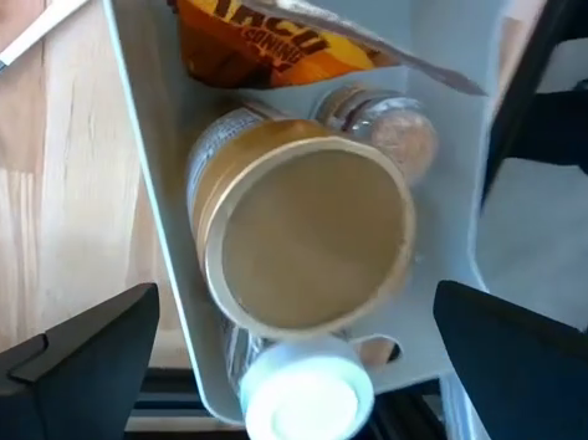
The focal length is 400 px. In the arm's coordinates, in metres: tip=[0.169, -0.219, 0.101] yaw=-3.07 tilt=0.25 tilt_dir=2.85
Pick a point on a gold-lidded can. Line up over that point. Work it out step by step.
Gold-lidded can: at (305, 236)
Spot straight below the gripper: (287, 276)
Error right in the image ≈ 0.005 m
Error up in the image ≈ 0.012 m
Image right, in the arm's axes = (cos(yaw), sin(yaw)) = (cos(-3.07), sin(-3.07)) = (-0.997, -0.072)
Image up, in the arm's axes = (-sin(yaw), cos(yaw)) = (0.072, -0.997)
Move = error right × image right + error up × image up = 0.005 × (-0.997, -0.072) + 0.012 × (0.072, -0.997) = (-0.004, -0.012) m
Goal = tip + move = (0.169, -0.219) + (-0.004, -0.012) = (0.165, -0.231) m
Length of the move = √((-0.004)² + (-0.012)²) = 0.013 m
Lined up before moving (within 0.02 m)? 0.013 < 0.02, so yes
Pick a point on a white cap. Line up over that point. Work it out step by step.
White cap: at (305, 397)
Spot straight below the gripper: (287, 276)
Error right in the image ≈ 0.003 m
Error up in the image ≈ -0.040 m
Image right, in the arm's axes = (cos(yaw), sin(yaw)) = (cos(-3.07), sin(-3.07)) = (-0.997, -0.072)
Image up, in the arm's axes = (-sin(yaw), cos(yaw)) = (0.072, -0.997)
Move = error right × image right + error up × image up = 0.003 × (-0.997, -0.072) + (-0.040) × (0.072, -0.997) = (-0.006, 0.040) m
Goal = tip + move = (0.169, -0.219) + (-0.006, 0.040) = (0.163, -0.179) m
Length of the move = √((-0.006)² + 0.040²) = 0.040 m
Lined up before moving (within 0.02 m)? 0.040 ≥ 0.02, so no
